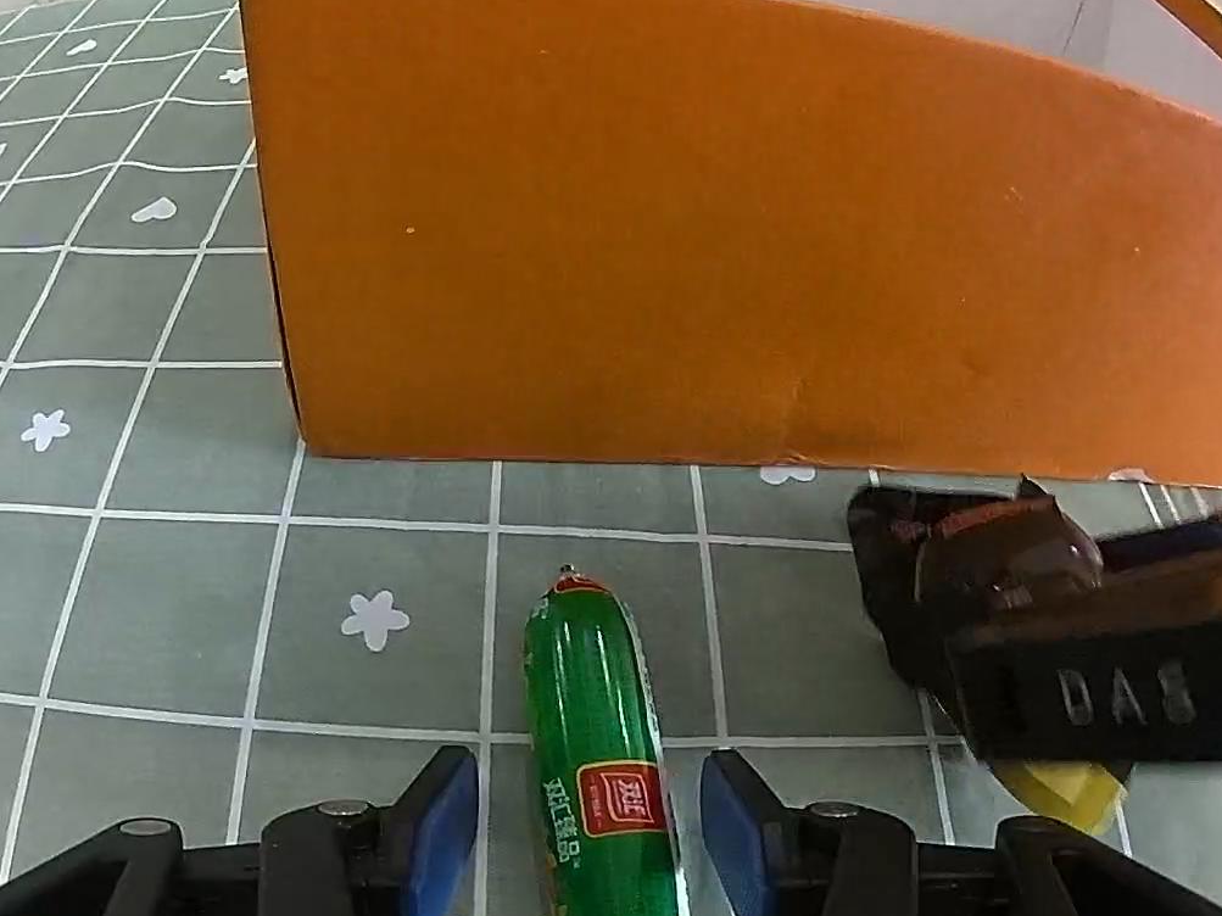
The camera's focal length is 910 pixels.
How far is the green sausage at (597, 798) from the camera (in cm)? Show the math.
Real size ~ 2.1 cm
Edges: (538, 808), (664, 788)
Apparent size = sqrt((664 - 538)**2 + (808 - 788)**2) = 128 px
Depth = focal length * real size / apparent size = 910 * 2.1 / 128 = 14.9 cm
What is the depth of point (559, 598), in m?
0.16
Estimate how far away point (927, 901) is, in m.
0.09
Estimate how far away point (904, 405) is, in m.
0.20
